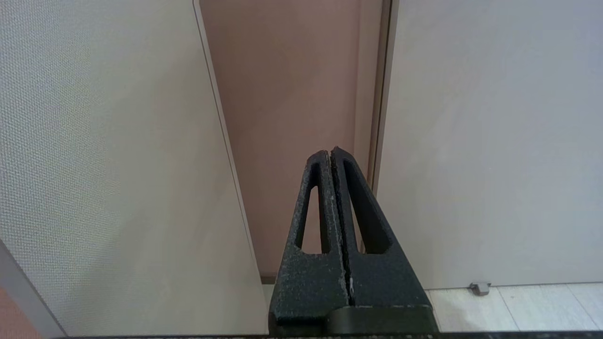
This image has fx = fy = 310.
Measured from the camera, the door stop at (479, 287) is 832 mm away.
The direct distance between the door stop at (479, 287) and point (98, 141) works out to 946 mm.
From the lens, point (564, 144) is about 588 mm away.
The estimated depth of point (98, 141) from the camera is 238 mm.
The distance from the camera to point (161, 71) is 337 mm.
